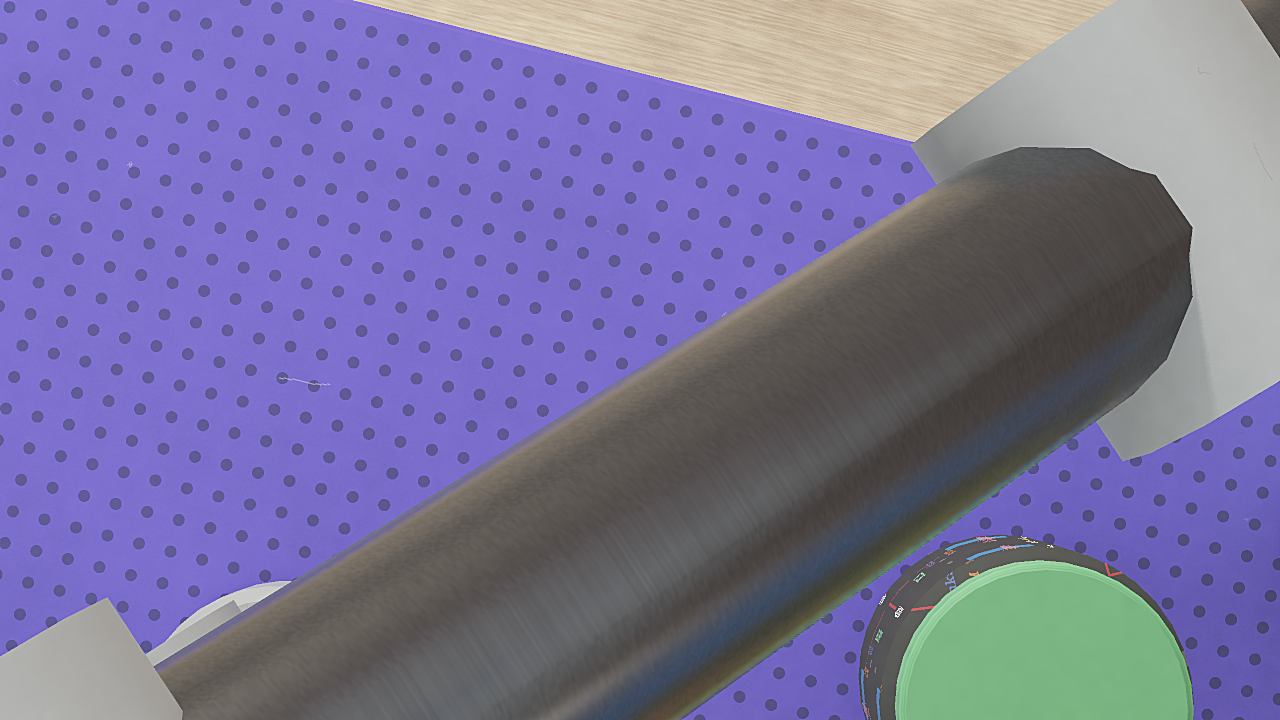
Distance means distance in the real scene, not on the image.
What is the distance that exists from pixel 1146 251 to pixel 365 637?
0.162 m

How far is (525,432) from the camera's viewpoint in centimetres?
86.9

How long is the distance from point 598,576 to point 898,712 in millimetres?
373

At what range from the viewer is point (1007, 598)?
29.89 inches

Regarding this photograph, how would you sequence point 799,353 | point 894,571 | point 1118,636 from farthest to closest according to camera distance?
point 894,571 > point 1118,636 > point 799,353

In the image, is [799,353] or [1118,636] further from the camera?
[1118,636]

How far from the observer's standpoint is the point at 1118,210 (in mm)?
471

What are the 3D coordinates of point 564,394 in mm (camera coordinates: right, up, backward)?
(-24, -11, -869)

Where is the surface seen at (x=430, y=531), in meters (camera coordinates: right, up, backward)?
(-0.031, -0.025, -0.404)

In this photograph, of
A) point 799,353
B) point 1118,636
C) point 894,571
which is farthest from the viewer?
point 894,571

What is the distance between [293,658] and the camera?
0.382m

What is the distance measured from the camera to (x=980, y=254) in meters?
0.457

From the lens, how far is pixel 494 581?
1.300 ft

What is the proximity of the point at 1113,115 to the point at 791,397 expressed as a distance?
9.0 centimetres

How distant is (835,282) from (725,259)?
1.376 ft

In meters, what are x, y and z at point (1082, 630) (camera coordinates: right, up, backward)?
(0.123, -0.075, -0.759)

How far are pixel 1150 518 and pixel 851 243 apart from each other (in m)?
0.425

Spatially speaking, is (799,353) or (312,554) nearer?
(799,353)

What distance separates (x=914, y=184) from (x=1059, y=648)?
17.8cm

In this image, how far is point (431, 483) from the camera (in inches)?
34.21

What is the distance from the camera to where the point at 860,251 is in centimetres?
45.9

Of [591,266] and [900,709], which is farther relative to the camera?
[591,266]

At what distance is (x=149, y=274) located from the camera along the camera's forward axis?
0.871 meters
